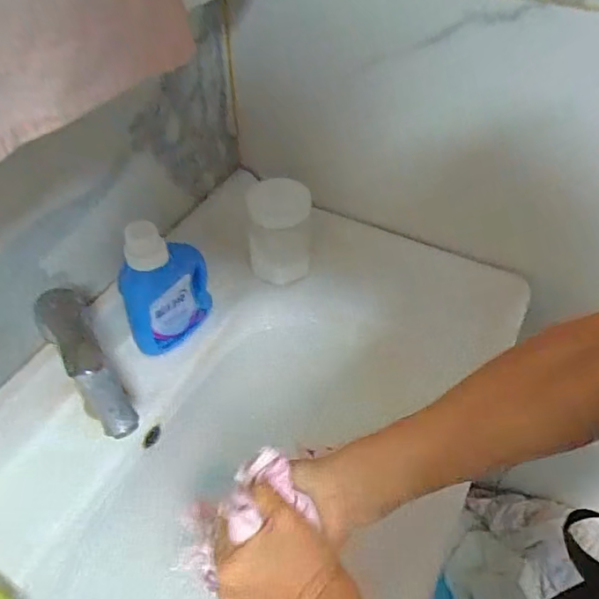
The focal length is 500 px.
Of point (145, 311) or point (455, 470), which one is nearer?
point (455, 470)

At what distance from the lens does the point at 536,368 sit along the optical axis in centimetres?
36.2

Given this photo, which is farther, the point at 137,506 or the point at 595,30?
the point at 137,506

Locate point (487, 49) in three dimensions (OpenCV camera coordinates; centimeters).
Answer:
(20.4, -27.1, 54.3)

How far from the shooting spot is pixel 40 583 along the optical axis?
50.5 cm

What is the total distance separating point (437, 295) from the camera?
2.315 ft

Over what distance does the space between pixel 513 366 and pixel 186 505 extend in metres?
0.429

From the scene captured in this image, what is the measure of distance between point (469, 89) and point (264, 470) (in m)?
0.482

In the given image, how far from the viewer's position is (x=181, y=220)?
75.8cm

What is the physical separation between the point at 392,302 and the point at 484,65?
319 millimetres

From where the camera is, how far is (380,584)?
1.095m

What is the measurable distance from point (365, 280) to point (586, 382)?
0.436 metres

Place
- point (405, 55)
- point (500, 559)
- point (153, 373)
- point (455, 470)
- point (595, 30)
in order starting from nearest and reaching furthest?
point (455, 470)
point (595, 30)
point (405, 55)
point (153, 373)
point (500, 559)

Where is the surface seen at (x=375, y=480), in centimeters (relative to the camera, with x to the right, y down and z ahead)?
(6.0, 14.1, 39.1)

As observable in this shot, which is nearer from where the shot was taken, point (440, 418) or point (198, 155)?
point (440, 418)

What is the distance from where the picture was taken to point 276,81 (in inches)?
28.60

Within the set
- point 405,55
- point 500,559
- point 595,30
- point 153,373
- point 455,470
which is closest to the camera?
point 455,470

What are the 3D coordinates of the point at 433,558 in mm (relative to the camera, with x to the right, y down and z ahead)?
(299, 575, 1111)

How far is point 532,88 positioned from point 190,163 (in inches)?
17.64

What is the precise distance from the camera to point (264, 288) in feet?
2.390

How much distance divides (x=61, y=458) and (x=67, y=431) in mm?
30

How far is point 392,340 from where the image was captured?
28.11 inches

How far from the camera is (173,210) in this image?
733mm
